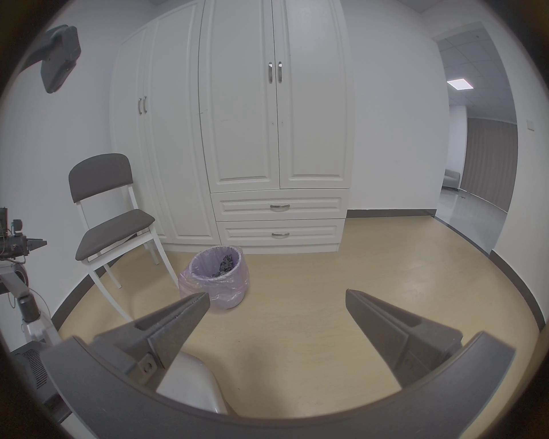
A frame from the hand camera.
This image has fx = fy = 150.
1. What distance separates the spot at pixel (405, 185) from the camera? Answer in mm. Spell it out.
One thousand two hundred sixty-seven millimetres.
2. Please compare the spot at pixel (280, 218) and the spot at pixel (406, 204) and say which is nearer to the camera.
The spot at pixel (280, 218).
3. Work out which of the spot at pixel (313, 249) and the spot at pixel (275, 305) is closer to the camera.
The spot at pixel (275, 305).
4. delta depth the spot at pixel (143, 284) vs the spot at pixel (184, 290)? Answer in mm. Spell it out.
One hundred ninety-five millimetres.
